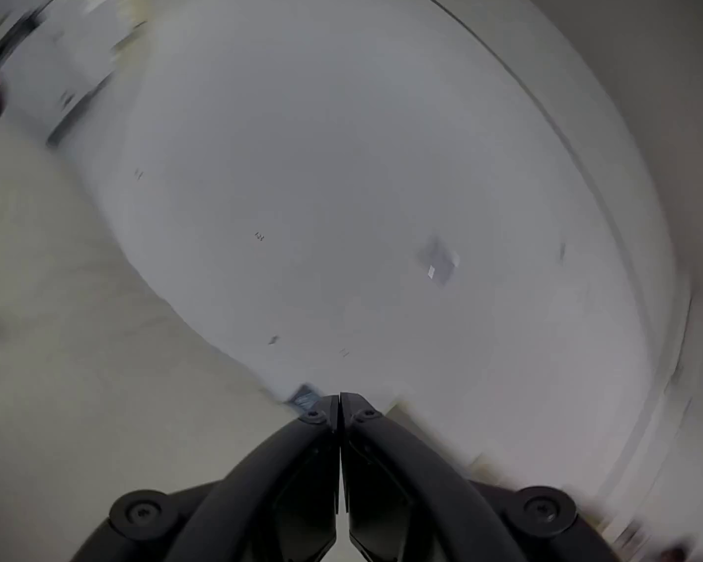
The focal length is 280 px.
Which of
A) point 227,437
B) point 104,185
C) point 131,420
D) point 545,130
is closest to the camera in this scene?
point 131,420

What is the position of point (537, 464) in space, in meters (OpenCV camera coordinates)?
(1.527, 1.505, 1.642)

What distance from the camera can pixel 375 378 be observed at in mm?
1271

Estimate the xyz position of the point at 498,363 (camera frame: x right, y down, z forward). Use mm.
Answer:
(866, 491, 1471)

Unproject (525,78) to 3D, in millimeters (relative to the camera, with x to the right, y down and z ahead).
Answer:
(1422, -1624, 1590)

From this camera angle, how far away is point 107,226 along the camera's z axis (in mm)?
919

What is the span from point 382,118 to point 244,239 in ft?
2.96

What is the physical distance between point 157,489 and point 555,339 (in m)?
2.18

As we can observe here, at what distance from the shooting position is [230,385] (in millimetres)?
829

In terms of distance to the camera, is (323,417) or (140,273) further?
(140,273)

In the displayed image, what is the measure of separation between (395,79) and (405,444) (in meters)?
1.69

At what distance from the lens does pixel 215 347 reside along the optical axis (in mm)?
1026

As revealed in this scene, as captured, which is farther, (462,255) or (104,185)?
(462,255)

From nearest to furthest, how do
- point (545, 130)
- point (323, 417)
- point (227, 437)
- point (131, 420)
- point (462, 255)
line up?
point (323, 417) < point (131, 420) < point (227, 437) < point (462, 255) < point (545, 130)

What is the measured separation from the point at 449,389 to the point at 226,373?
1.11m

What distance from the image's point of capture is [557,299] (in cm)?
161.1

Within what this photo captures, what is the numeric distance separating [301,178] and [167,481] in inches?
45.59

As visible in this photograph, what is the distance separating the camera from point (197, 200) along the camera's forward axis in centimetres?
104.4

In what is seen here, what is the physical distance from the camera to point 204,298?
41.74 inches

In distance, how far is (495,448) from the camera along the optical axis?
149.2 cm

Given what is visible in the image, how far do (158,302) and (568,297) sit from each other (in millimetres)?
2439

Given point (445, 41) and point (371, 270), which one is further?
point (445, 41)

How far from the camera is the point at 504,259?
1474mm
